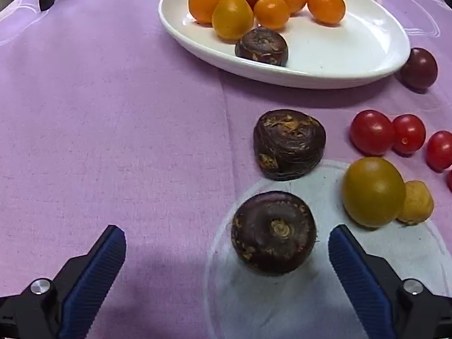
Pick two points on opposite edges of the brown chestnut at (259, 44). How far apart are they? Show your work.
Real size: about 3.9 cm
Opposite edges: (239, 39), (288, 52)
Size in pixels = sqrt((288 - 239)^2 + (52 - 39)^2) = 51 px
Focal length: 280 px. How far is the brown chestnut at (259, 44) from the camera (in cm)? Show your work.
Depth = focal length * real size / size in pixels = 280 * 3.9 / 51 = 21.4 cm
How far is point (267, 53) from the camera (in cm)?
20.0
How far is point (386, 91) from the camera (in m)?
0.22
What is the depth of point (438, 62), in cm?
25.5
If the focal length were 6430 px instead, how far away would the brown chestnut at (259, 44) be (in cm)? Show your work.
Depth = focal length * real size / size in pixels = 6430 * 3.9 / 51 = 491.7 cm
